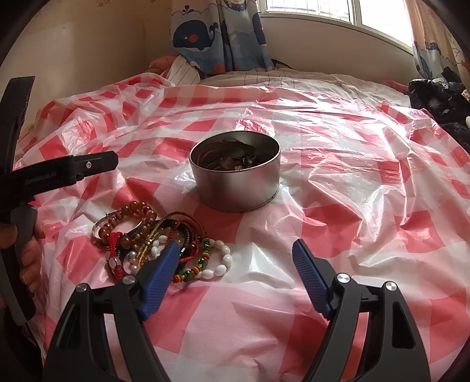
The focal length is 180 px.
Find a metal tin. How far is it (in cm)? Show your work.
Location: (243, 190)
Edge pixels: (193, 171), (280, 171)
Apparent size = 280 − 193 = 87 px
Real size ≈ 8.7 cm
Depth = focal length × real size ÷ apparent size = 180 × 8.7 ÷ 87 = 18.0 cm
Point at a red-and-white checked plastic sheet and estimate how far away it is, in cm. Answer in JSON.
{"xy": [376, 183], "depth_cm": 17.2}
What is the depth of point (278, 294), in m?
0.111
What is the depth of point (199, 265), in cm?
13.2
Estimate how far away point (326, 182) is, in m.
0.184
